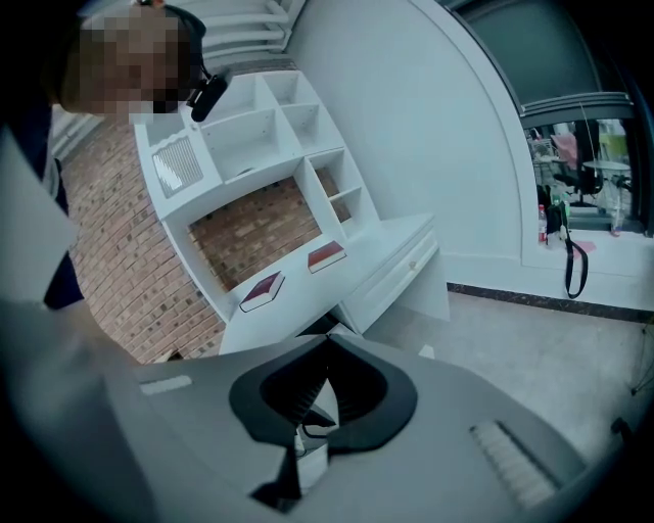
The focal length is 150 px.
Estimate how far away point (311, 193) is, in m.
0.833
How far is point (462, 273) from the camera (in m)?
0.909
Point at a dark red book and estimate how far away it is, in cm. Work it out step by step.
Position in the image: (328, 254)
Edges: (308, 265), (342, 248)
Apparent span = sqrt((342 - 308)^2 + (265 - 248)^2) = 38 px
True span ≈ 16.4 cm
Distance = focal length * true span / apparent span = 150 * 16.4 / 38 = 64.7 cm
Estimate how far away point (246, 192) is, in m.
0.759
